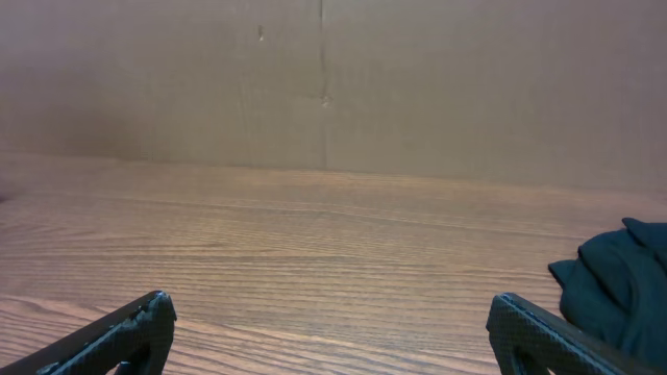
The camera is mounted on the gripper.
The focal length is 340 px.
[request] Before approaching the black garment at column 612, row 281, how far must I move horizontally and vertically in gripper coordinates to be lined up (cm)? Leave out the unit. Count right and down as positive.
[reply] +27.8, +15.3
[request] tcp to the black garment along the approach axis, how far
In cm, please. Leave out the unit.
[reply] 19.2
